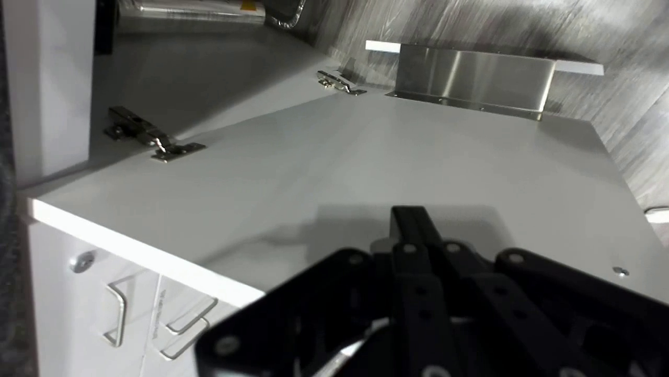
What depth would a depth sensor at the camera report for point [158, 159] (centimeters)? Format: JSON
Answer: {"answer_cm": 35.8}
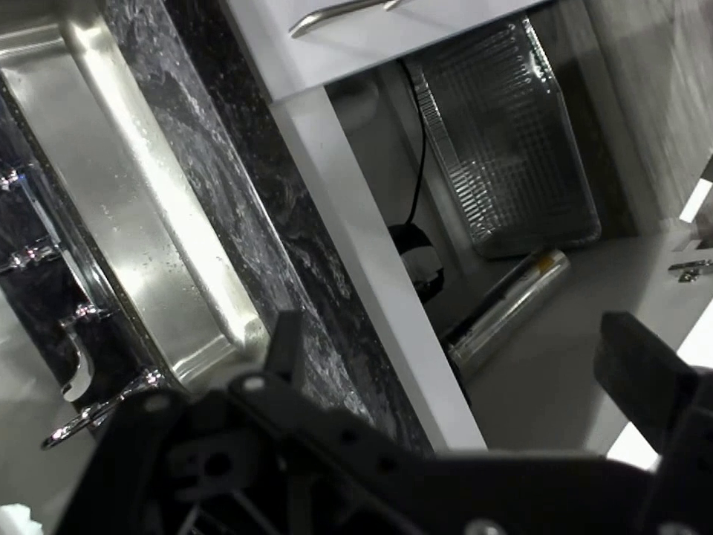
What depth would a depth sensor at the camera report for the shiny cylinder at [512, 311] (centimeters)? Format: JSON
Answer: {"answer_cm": 86.3}
